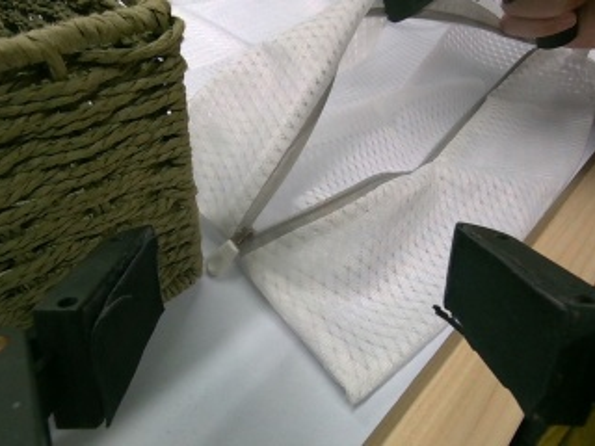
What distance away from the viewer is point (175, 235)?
15.5 centimetres

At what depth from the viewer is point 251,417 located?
153 millimetres

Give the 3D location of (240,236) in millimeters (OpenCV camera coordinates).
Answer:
(-30, 7, 210)

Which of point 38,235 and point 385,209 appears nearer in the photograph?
point 38,235

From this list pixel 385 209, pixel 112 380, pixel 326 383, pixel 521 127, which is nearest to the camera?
pixel 112 380

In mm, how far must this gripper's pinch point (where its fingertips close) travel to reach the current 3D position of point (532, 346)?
59

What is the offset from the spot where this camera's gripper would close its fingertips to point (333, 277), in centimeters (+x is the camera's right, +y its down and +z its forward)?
(1.8, 2.0, 9.1)

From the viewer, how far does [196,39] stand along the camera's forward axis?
0.39 m

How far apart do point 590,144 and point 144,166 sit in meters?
0.35

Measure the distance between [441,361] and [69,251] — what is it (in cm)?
16.6

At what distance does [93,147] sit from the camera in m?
0.10

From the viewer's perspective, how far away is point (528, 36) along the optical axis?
0.29 meters

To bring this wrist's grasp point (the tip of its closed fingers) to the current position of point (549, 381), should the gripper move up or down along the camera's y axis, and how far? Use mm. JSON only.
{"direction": "down", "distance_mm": 19}

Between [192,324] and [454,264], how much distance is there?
0.392 feet

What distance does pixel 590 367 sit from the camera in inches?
2.69

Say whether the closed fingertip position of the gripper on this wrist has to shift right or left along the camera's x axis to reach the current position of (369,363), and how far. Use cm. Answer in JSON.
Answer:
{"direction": "right", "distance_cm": 3.0}

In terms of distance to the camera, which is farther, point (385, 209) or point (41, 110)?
point (385, 209)

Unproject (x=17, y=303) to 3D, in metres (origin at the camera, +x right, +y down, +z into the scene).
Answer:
(-0.085, 0.025, 0.116)

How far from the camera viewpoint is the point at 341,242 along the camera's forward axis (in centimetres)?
22.3

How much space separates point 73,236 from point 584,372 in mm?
127

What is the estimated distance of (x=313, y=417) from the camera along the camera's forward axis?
15.7 cm

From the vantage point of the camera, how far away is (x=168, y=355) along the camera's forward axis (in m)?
0.16

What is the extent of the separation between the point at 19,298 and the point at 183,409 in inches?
2.85

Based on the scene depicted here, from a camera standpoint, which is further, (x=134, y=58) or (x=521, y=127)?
(x=521, y=127)

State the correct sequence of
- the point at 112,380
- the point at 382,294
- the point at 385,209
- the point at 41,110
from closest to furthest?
the point at 112,380, the point at 41,110, the point at 382,294, the point at 385,209

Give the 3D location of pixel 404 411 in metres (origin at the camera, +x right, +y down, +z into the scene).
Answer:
(0.044, 0.079, 0.173)
